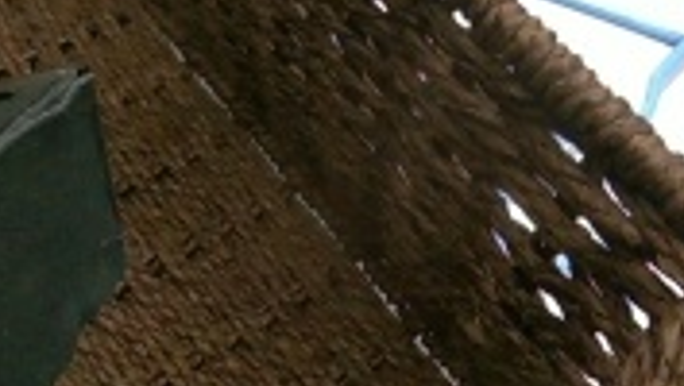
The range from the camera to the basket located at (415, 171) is 162 mm.
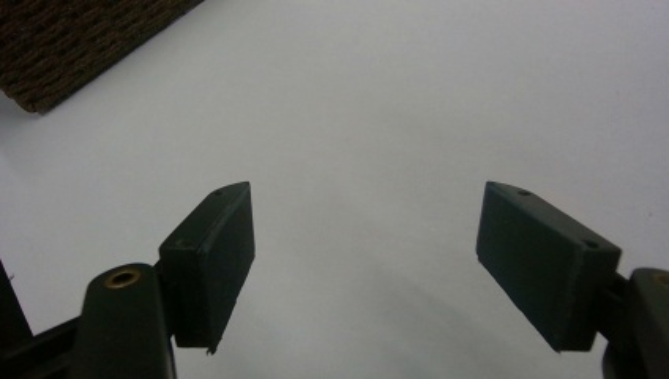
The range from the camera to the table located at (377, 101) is 219 mm.
